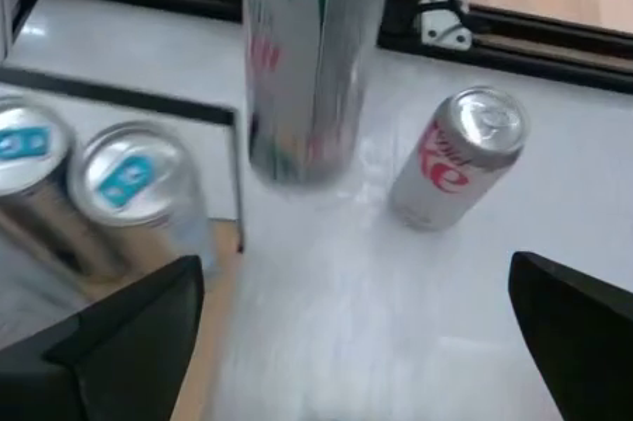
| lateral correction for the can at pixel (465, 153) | right |
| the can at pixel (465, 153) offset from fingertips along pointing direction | 0.193 metres |
